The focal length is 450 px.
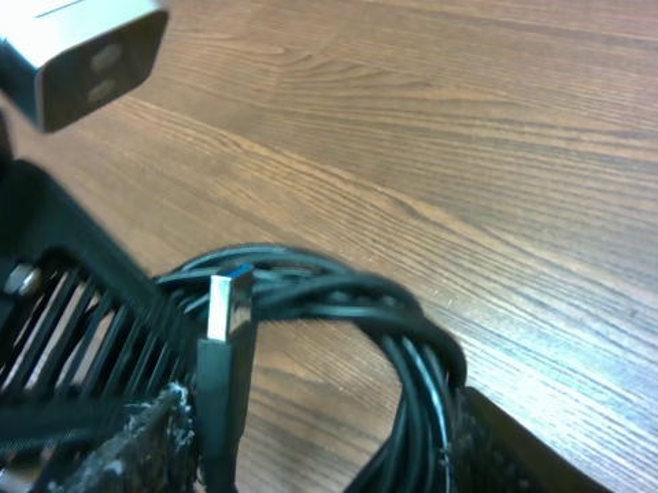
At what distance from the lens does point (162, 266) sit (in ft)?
1.398

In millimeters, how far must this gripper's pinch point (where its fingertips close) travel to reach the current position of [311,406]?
246

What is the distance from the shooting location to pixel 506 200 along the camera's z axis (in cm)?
34.5

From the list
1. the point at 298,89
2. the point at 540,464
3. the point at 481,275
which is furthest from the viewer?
the point at 298,89

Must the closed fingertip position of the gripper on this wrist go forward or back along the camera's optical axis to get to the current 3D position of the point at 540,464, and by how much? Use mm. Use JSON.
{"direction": "back", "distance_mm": 33}

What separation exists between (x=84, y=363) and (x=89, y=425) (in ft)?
0.048

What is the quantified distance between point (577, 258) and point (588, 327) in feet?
0.165

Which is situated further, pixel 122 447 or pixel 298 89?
pixel 298 89

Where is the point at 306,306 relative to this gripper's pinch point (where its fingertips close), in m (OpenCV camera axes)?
(-0.008, -0.017, 0.038)

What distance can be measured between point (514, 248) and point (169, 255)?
309 mm

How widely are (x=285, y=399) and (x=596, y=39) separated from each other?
0.402m

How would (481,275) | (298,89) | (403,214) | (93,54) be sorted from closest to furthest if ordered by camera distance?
(93,54) < (481,275) < (403,214) < (298,89)

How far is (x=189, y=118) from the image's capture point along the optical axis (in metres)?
0.506

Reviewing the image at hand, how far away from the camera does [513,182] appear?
350mm

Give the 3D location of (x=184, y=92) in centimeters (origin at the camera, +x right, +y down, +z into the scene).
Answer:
(-17.2, -18.4, 52.9)

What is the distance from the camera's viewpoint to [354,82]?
0.449 meters

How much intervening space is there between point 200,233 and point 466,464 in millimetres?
380

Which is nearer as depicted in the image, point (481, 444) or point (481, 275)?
point (481, 444)

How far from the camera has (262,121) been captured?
18.39 inches

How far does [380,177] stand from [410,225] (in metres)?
0.056

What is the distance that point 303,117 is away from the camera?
0.450 meters

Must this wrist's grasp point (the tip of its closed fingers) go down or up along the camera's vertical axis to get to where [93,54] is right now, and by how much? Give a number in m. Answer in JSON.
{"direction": "up", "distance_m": 0.085}

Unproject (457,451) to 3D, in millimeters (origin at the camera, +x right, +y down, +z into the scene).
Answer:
(26, 41, 88)

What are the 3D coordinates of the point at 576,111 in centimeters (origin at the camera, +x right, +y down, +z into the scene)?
(20.2, -11.1, 35.8)

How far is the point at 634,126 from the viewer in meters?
0.338

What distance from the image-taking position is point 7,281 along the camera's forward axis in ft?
0.305

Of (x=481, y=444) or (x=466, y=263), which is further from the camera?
(x=466, y=263)
